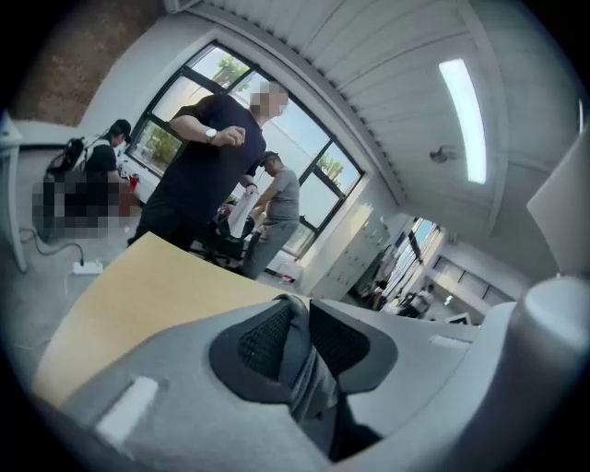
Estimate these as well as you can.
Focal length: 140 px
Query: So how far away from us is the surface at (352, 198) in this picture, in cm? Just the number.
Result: 232.4
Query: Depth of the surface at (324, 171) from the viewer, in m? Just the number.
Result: 2.212
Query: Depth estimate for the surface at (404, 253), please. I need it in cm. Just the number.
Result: 408.4
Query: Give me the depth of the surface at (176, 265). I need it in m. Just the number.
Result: 0.356
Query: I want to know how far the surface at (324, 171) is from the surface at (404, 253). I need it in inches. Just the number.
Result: 163.5
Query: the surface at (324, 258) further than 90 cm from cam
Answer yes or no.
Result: yes
